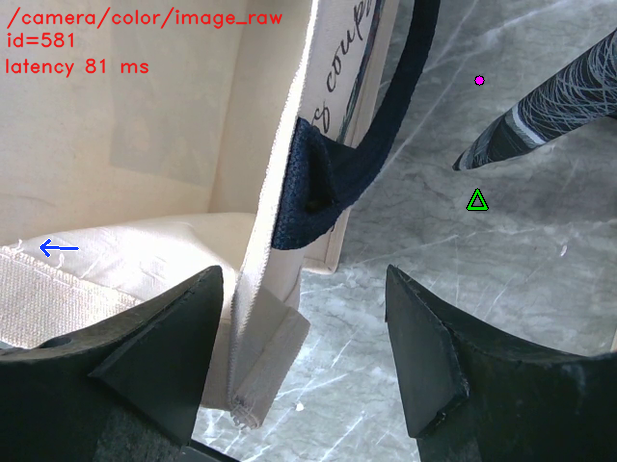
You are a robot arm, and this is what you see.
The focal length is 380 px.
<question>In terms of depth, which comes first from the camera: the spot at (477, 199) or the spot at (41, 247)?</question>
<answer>spot at (41, 247)</answer>
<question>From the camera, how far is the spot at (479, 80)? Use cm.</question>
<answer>31.7</answer>
